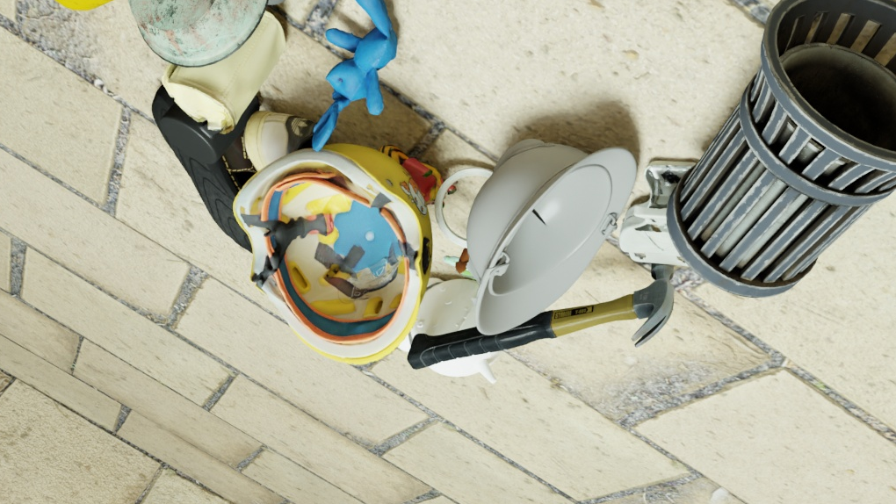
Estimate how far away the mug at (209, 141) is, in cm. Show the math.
Opposite edges: (151, 108), (259, 108)
True span ≈ 12.5 cm
Span in pixels = 259 - 151 = 108 px
Focal length ≈ 810 px
Depth = focal length · true span / span in pixels = 810 · 12.5 / 108 = 93.8 cm
